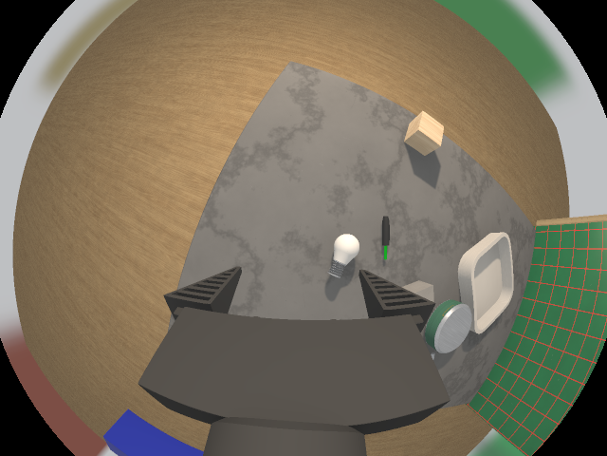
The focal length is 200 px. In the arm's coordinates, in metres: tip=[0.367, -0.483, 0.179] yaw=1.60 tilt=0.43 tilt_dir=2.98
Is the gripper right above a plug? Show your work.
Plug: pixel (385, 234)
Spot straight below the gripper: (296, 256)
Error right in the picture ≈ 0.111 m
Error up in the picture ≈ 0.028 m
Picture right, in the arm's axes = (cos(yaw), sin(yaw)) = (cos(1.60), sin(1.60)) = (-0.029, 1.000)
Picture up, in the arm's axes = (-sin(yaw), cos(yaw)) = (-1.000, -0.029)
Move = error right × picture right + error up × picture up = 0.111 × (-0.029, 1.000) + 0.028 × (-1.000, -0.029) = (-0.031, 0.110) m
New position = tip + move = (0.367, -0.483) + (-0.031, 0.110) = (0.336, -0.373) m
Length of the move = √((-0.031)² + 0.110²) = 0.114 m
Lined up (within 0.02 m)? 0.114 ≥ 0.02, so no
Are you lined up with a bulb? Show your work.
Bulb: pixel (343, 253)
Spot straight below the gripper: (296, 256)
Error right in the picture ≈ 0.051 m
Error up in the picture ≈ 0.007 m
Picture right, in the arm's axes = (cos(yaw), sin(yaw)) = (cos(1.60), sin(1.60)) = (-0.029, 1.000)
Picture up, in the arm's axes = (-sin(yaw), cos(yaw)) = (-1.000, -0.029)
Move = error right × picture right + error up × picture up = 0.051 × (-0.029, 1.000) + 0.007 × (-1.000, -0.029) = (-0.008, 0.051) m
New position = tip + move = (0.367, -0.483) + (-0.008, 0.051) = (0.359, -0.432) m
Length of the move = √((-0.008)² + 0.051²) = 0.052 m
Lined up (within 0.02 m)? 0.052 ≥ 0.02, so no
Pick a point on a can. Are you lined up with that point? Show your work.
Can: pixel (448, 326)
Spot straight below the gripper: (296, 256)
Error right in the picture ≈ 0.218 m
Error up in the picture ≈ -0.106 m
Picture right, in the arm's axes = (cos(yaw), sin(yaw)) = (cos(1.60), sin(1.60)) = (-0.029, 1.000)
Picture up, in the arm's axes = (-sin(yaw), cos(yaw)) = (-1.000, -0.029)
Move = error right × picture right + error up × picture up = 0.218 × (-0.029, 1.000) + (-0.106) × (-1.000, -0.029) = (0.100, 0.221) m
New position = tip + move = (0.367, -0.483) + (0.100, 0.221) = (0.467, -0.262) m
Length of the move = √(0.100² + 0.221²) = 0.243 m
Lined up (within 0.02 m)? 0.243 ≥ 0.02, so no
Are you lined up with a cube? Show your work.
Cube: pixel (424, 134)
Spot straight below the gripper: (296, 256)
Error right in the picture ≈ 0.167 m
Error up in the picture ≈ 0.161 m
Picture right, in the arm's axes = (cos(yaw), sin(yaw)) = (cos(1.60), sin(1.60)) = (-0.029, 1.000)
Picture up, in the arm's axes = (-sin(yaw), cos(yaw)) = (-1.000, -0.029)
Move = error right × picture right + error up × picture up = 0.167 × (-0.029, 1.000) + 0.161 × (-1.000, -0.029) = (-0.166, 0.162) m
New position = tip + move = (0.367, -0.483) + (-0.166, 0.162) = (0.201, -0.321) m
Length of the move = √((-0.166)² + 0.162²) = 0.232 m
Lined up (within 0.02 m)? 0.232 ≥ 0.02, so no
